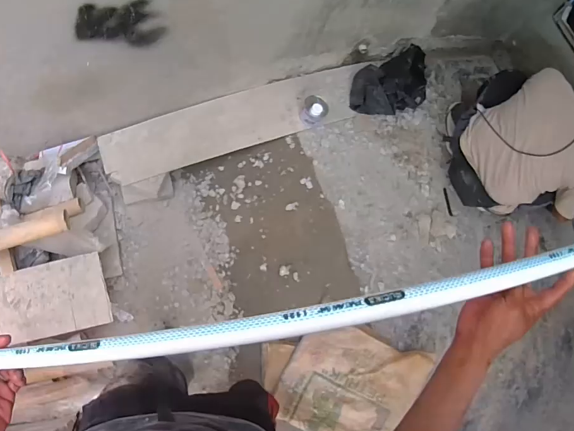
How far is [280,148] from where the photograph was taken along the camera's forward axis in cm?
147.5

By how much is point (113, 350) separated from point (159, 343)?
50mm

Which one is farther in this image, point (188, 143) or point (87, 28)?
point (188, 143)

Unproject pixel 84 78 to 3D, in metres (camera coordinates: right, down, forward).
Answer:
(-0.578, -0.434, 1.009)

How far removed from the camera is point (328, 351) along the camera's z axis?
4.344 ft

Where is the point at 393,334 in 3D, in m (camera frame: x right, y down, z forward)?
(0.403, 0.412, 1.341)

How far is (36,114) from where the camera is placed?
1025 millimetres

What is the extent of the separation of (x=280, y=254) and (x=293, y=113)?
53.9cm

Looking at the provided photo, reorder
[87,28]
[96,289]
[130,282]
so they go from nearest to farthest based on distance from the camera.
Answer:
1. [87,28]
2. [96,289]
3. [130,282]

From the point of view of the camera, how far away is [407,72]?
1.430 m

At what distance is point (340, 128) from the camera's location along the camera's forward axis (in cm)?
152.3

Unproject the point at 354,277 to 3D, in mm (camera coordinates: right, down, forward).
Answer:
(249, 217, 1392)

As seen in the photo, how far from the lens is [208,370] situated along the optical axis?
129.5 cm

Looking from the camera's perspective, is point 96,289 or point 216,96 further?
point 216,96

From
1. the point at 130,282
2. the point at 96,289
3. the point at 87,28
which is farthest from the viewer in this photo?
the point at 130,282

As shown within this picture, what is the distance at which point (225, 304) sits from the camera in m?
1.389

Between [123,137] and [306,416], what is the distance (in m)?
1.191

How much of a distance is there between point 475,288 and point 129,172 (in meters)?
1.209

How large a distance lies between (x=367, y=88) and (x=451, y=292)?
1.242 m

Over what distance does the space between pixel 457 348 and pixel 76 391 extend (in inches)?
48.59

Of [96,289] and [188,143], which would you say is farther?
[188,143]

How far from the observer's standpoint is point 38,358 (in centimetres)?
34.1

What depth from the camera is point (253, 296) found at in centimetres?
139.6
